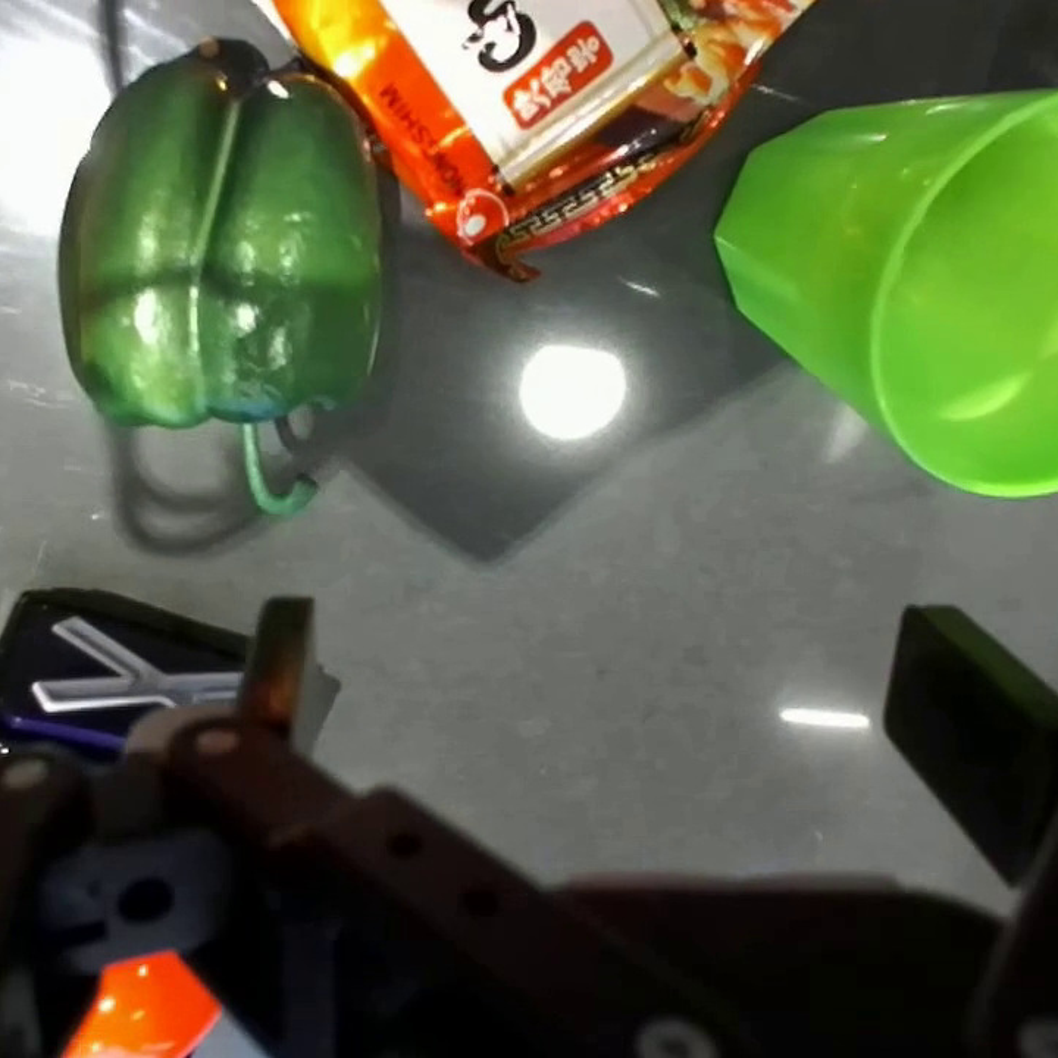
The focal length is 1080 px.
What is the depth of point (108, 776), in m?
0.116
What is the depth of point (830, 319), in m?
0.244
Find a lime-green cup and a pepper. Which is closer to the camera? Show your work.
Lime-green cup: at (994, 247), depth ≈ 27.1 cm
Pepper: at (224, 218), depth ≈ 23.2 cm
Depths: 23.2 < 27.1
Answer: pepper
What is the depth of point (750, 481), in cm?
35.9
